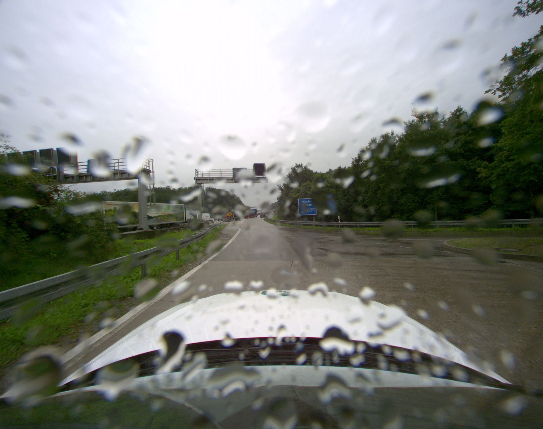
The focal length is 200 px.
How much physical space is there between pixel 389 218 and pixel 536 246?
99.8 feet

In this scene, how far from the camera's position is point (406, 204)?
92.1 ft

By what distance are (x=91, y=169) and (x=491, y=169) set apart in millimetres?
36586

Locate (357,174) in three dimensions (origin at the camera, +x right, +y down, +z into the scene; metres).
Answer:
(15.68, -7.36, 38.90)

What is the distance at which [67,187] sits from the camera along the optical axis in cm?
639

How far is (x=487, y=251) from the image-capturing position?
22.4 ft

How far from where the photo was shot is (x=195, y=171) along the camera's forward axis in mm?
24534

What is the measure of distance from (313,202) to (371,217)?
582 inches

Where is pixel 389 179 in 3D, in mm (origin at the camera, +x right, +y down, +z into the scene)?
(15737, -4586, 27870)

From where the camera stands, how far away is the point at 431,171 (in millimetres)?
26899

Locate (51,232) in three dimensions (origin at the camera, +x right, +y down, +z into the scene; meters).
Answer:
(-6.92, 0.58, 6.28)

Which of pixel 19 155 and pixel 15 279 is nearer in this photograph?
pixel 15 279

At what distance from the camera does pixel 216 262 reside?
676 centimetres

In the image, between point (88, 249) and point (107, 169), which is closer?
point (88, 249)

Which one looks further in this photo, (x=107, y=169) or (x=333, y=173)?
(x=333, y=173)

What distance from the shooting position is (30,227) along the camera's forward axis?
5.87 metres

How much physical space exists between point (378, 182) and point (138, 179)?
29.0m

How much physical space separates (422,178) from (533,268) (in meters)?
25.4

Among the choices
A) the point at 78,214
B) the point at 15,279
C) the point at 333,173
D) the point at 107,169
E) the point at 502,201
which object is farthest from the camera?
the point at 333,173

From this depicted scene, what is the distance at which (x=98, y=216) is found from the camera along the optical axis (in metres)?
6.74

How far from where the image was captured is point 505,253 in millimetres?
6451

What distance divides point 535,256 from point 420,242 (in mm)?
4183

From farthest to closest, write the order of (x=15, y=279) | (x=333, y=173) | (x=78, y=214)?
1. (x=333, y=173)
2. (x=78, y=214)
3. (x=15, y=279)
